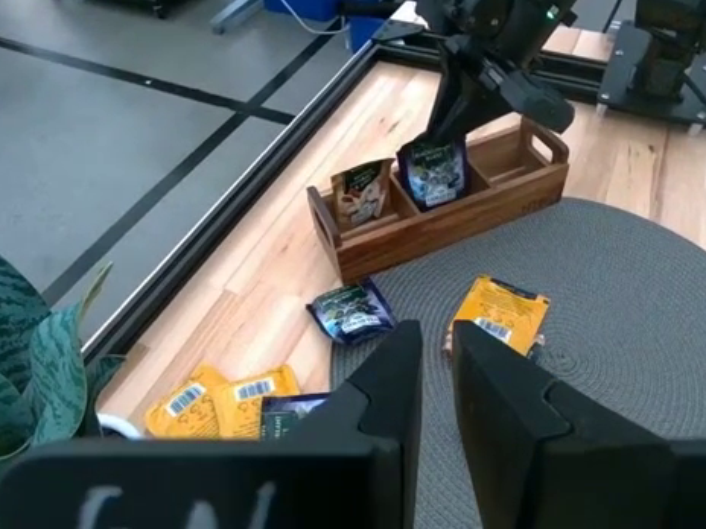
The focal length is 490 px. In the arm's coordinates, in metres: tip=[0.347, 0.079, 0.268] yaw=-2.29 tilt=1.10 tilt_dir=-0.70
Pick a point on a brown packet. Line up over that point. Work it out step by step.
Brown packet: pixel (359, 195)
Spot straight below the gripper: below the picture
Gap right in the picture: about -0.049 m
Gap up in the picture: about 0.297 m
Picture right, in the arm's axes = (cos(yaw), sin(yaw)) = (cos(-2.29), sin(-2.29)) = (-0.659, -0.752)
Picture up, in the arm's axes = (-sin(yaw), cos(yaw)) = (0.752, -0.659)
Move = gap right * picture right + gap up * picture up = -0.049 * (-0.659, -0.752) + 0.297 * (0.752, -0.659) = (0.256, -0.159) m
Goal = tip + move = (0.347, 0.079) + (0.256, -0.159) = (0.603, -0.080) m
Length of the move = sqrt(0.256^2 + (-0.159)^2) = 0.301 m
Lined up to begin with (within 0.02 m)? 0.301 >= 0.02, so no
